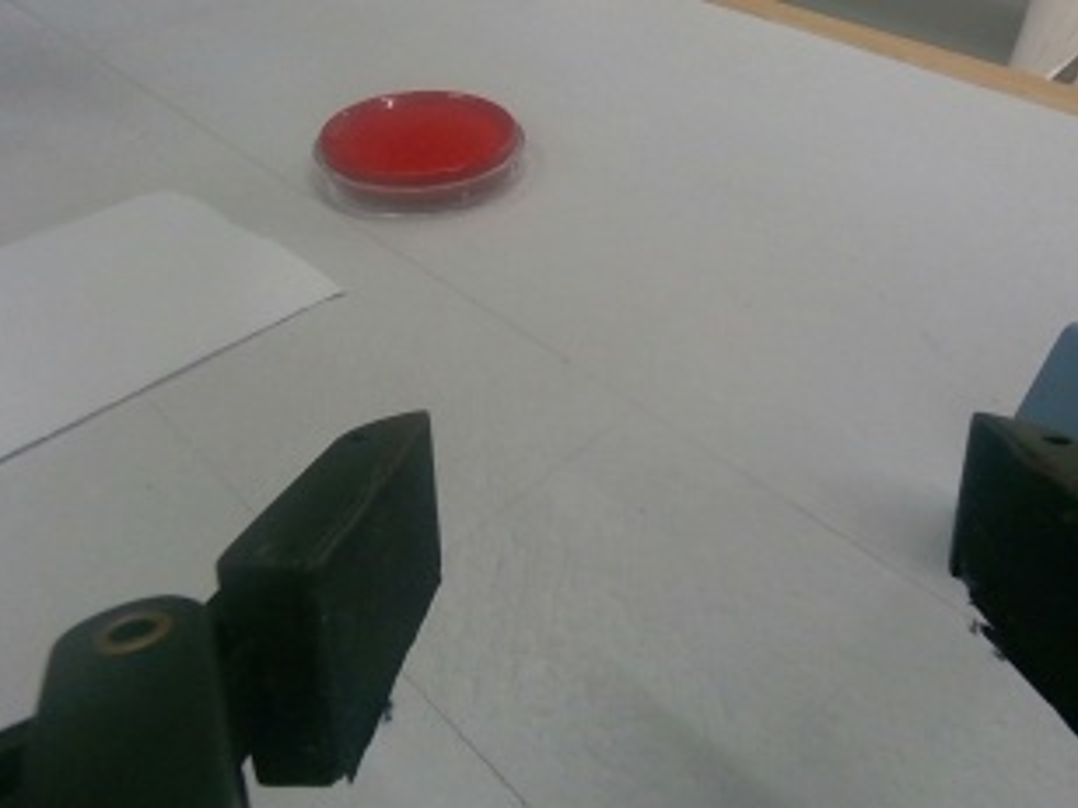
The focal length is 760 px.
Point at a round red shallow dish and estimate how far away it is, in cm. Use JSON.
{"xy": [421, 148], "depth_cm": 28.9}
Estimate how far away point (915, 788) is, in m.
0.14
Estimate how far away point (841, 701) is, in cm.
15.2
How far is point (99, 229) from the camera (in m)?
0.27
